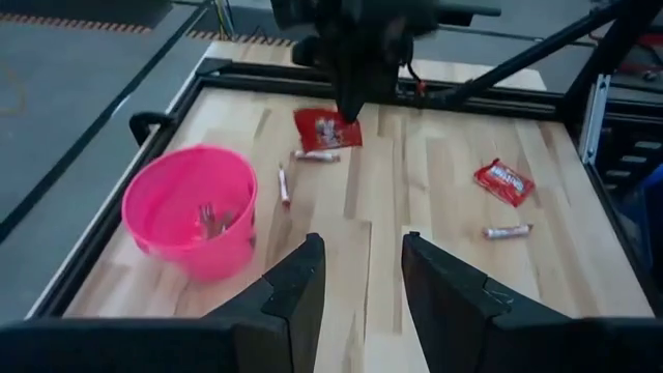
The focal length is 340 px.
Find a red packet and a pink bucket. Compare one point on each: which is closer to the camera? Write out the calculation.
Red packet: pixel (495, 176), depth ~ 54.3 cm
Pink bucket: pixel (203, 175), depth ~ 44.4 cm
Comparison: 44.4 < 54.3
Answer: pink bucket
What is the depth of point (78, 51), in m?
2.33
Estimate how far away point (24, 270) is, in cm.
131.2
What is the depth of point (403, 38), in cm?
30.6
